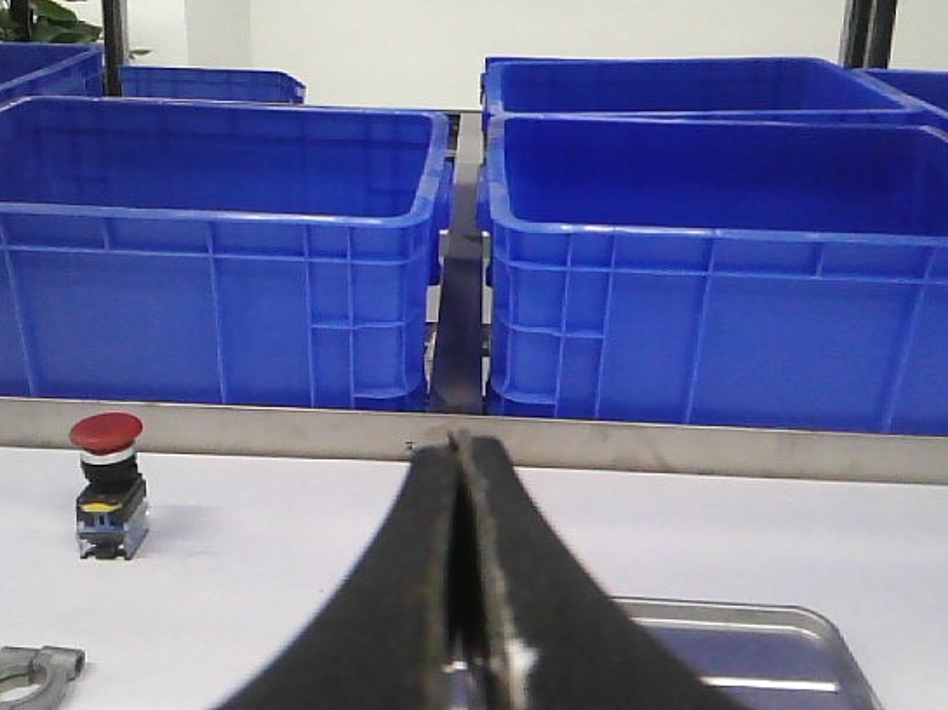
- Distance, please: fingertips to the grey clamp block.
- ~35.5 centimeters
